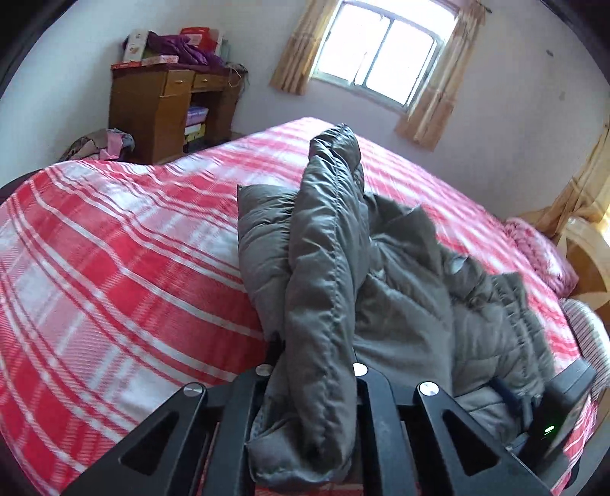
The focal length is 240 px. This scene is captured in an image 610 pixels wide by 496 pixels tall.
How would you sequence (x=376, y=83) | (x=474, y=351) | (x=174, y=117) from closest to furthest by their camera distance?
(x=474, y=351), (x=174, y=117), (x=376, y=83)

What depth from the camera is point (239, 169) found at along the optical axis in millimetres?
401

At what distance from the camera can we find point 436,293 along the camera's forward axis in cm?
19.5

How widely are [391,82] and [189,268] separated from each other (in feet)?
8.043

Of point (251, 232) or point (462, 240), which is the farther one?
point (462, 240)

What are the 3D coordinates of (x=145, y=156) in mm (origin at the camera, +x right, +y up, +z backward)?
(-1101, 726, -1202)

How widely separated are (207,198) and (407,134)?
2.171 metres

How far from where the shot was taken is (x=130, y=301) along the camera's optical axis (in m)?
0.156

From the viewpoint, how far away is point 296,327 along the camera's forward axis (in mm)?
85

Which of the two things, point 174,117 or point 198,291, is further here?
point 174,117

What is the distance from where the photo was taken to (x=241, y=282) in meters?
0.216

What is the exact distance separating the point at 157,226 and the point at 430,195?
875mm

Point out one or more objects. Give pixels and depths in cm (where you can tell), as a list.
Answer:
- grey puffy jacket [400,298]: 17.1 cm
- wooden desk [160,103]: 97.7 cm
- window [381,57]
- red-and-white plaid cover [114,267]: 16.6 cm

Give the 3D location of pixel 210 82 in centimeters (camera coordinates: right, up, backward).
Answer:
(-75.1, 140.8, -131.6)

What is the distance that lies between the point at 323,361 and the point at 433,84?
2.430m

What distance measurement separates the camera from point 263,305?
0.118 m

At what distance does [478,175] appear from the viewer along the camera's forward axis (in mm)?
1868

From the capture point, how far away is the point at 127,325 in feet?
0.465
